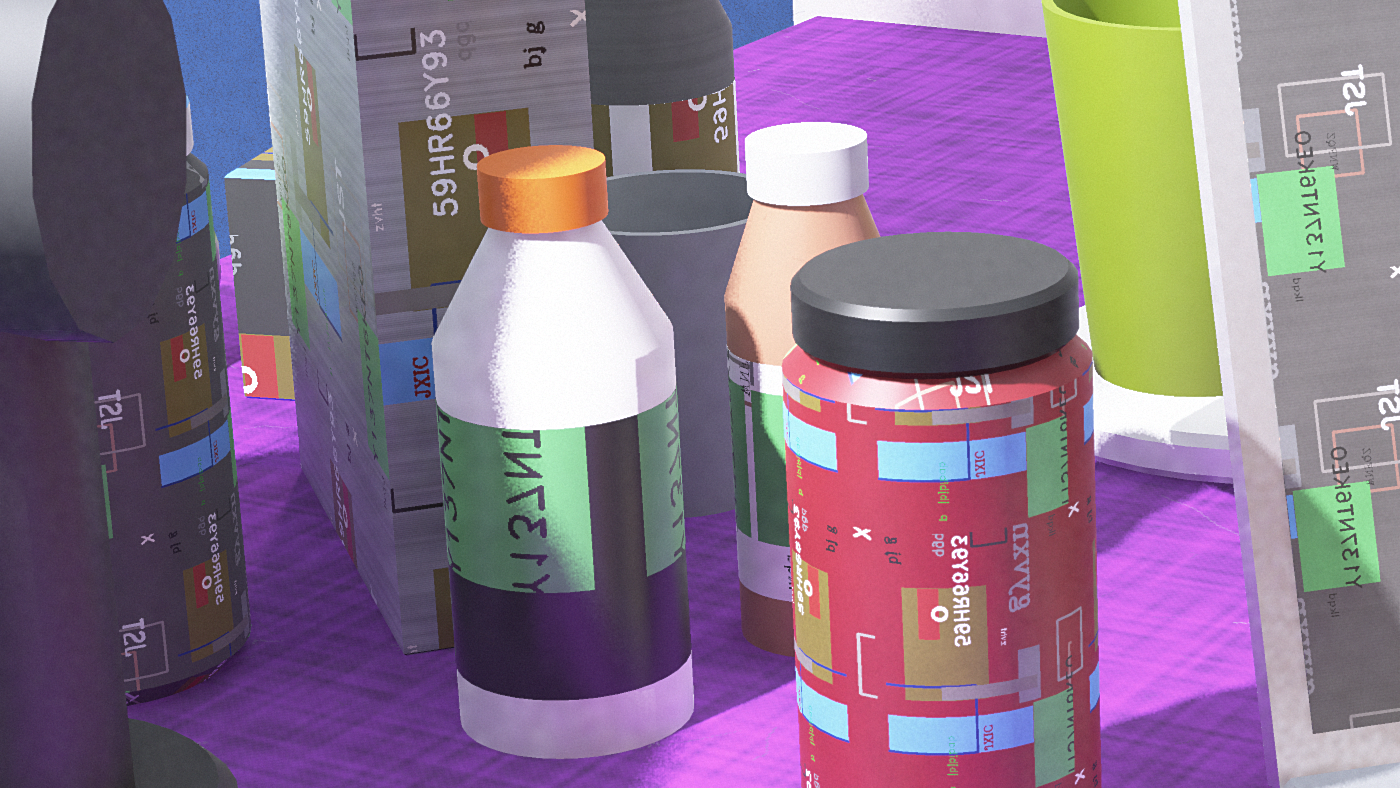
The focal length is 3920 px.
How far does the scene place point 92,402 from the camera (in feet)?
2.651

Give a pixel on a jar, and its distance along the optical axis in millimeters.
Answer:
(942, 516), 809 millimeters

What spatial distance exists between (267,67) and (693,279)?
0.140 m

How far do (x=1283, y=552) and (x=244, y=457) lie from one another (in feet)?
1.268

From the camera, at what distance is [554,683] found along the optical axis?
3.032 ft

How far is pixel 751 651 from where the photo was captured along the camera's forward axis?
98.8cm

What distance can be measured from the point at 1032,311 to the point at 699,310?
0.860ft

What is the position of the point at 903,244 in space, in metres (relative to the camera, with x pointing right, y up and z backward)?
(0.044, 0.032, -0.846)

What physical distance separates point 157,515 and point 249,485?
0.554ft

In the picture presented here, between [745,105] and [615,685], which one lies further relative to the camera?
[745,105]

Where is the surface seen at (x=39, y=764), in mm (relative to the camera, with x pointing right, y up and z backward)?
(-136, -76, -807)

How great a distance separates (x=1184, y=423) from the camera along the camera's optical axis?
109.4cm

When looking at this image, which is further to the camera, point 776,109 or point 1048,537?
point 776,109

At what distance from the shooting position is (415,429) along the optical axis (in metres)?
0.979

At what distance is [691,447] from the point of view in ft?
3.526

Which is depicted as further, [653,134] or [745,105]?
[745,105]

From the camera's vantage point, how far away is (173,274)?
0.948 metres

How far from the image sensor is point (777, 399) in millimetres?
962
